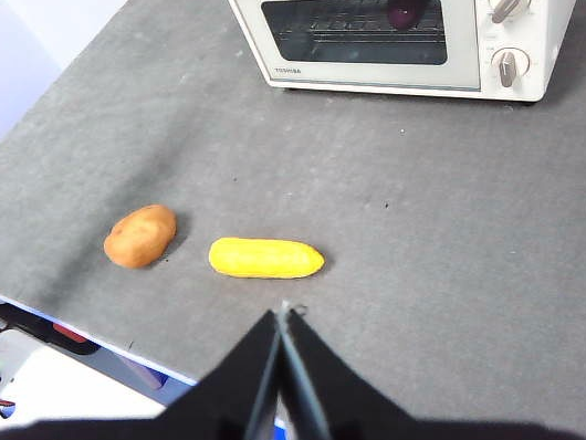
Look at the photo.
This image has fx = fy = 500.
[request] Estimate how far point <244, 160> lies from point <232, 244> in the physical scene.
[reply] 17.2 cm
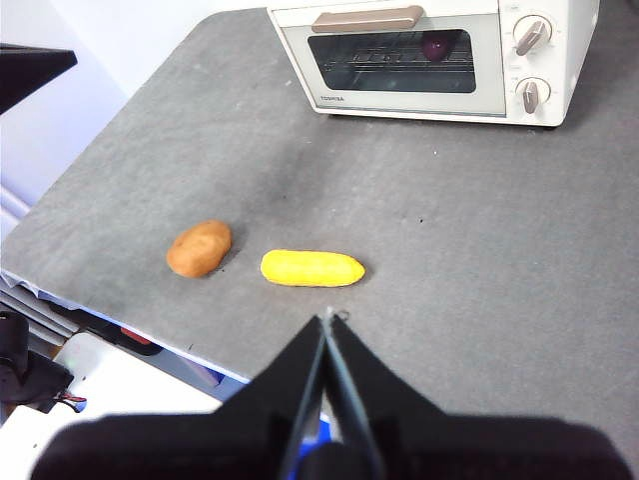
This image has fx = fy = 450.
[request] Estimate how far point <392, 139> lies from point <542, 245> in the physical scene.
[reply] 26.8 cm
